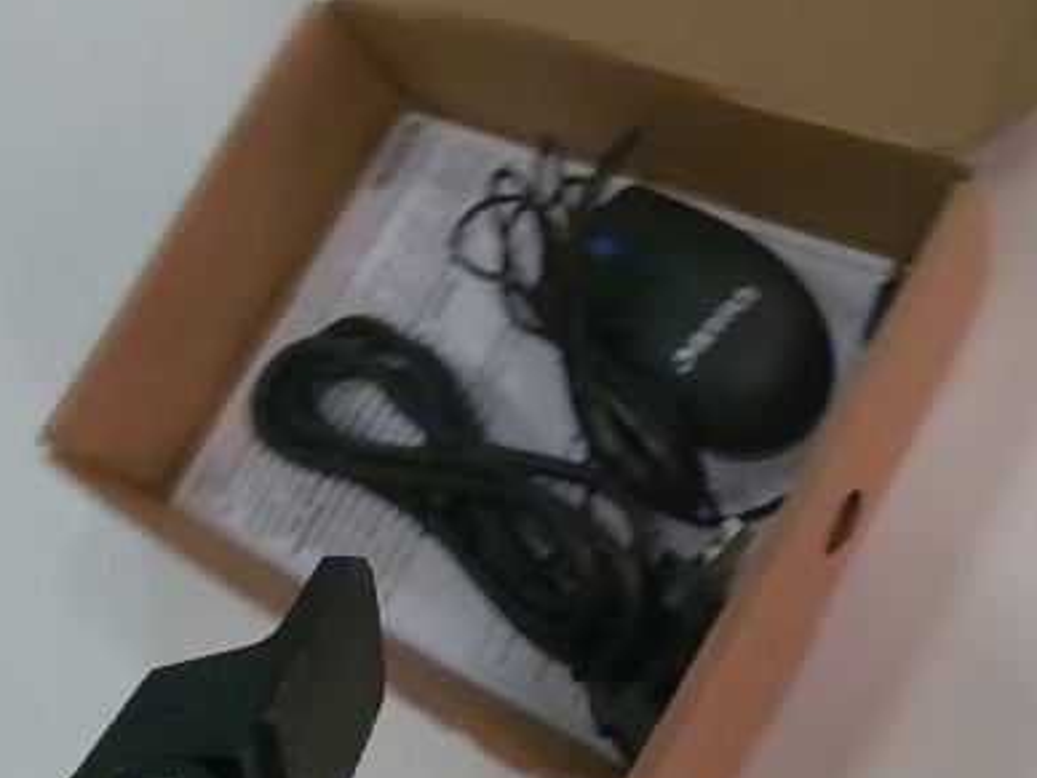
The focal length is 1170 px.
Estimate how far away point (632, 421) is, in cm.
33.1
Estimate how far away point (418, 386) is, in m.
0.369
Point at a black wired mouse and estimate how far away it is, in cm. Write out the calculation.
Position in the image: (712, 316)
Edge pixels: (645, 370), (775, 259)
Span in the image = √((775 - 645)² + (370 - 259)²) = 171 px
True span ≈ 4.8 cm
Depth = focal length × true span / span in the image = 1170 × 4.8 / 171 = 32.8 cm
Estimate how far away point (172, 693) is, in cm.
11.7
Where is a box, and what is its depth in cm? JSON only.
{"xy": [821, 17], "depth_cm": 31.2}
